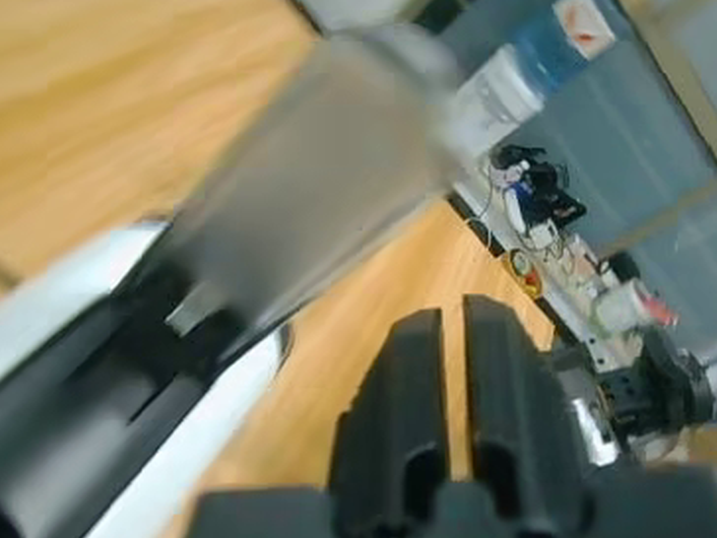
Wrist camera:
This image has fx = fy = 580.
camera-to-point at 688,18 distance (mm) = 2184
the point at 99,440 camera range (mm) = 197
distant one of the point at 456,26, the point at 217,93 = point at 456,26
